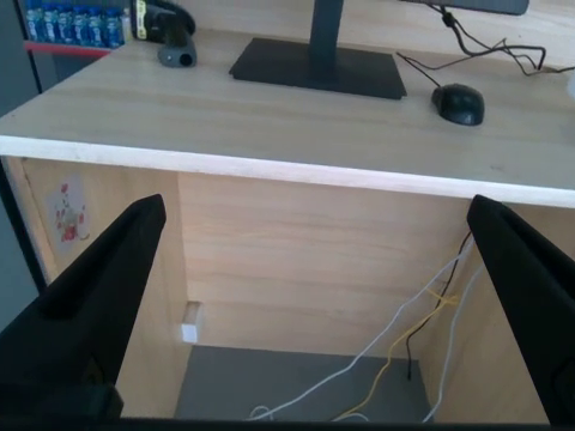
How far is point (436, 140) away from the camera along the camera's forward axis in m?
0.414

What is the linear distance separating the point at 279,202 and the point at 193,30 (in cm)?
42.2

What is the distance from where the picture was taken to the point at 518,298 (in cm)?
10.3

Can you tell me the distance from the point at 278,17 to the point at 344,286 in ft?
2.179

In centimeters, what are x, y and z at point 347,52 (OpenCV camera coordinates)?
(9.4, -25.6, 62.1)

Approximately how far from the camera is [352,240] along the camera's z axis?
96.1 centimetres

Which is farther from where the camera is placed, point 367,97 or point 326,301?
point 326,301

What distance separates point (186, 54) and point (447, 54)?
453mm

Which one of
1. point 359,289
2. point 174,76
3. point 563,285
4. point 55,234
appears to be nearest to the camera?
point 563,285

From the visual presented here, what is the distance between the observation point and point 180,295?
0.995 m

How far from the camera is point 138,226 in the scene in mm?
111

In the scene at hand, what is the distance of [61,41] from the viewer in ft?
4.530

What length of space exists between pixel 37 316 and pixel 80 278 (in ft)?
0.043

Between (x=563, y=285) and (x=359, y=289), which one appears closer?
(x=563, y=285)

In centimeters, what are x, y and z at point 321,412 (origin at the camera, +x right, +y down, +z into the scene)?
(9.4, 54.5, 107.9)

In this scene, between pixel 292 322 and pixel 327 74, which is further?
pixel 292 322

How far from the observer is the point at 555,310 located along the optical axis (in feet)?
0.286

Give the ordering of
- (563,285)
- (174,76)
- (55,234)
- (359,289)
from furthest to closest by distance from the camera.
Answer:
(359,289) > (174,76) > (55,234) > (563,285)

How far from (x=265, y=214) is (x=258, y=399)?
1.770 feet

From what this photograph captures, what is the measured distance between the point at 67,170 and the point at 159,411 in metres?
0.696

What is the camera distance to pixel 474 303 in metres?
0.933

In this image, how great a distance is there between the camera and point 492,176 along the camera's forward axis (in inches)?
14.39

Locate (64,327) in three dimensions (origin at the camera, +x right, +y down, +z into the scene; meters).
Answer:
(-0.044, 0.022, 0.077)
